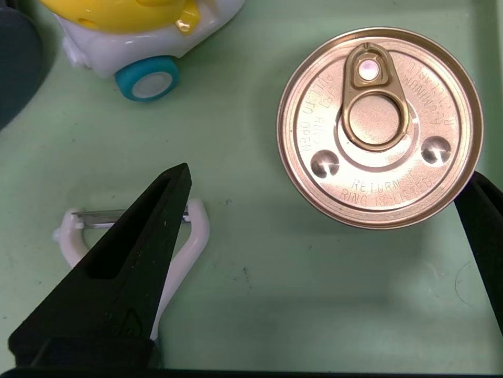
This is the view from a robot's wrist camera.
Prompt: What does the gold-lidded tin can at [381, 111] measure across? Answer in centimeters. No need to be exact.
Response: 7 centimeters

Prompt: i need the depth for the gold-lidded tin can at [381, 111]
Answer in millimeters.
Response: 113 millimeters

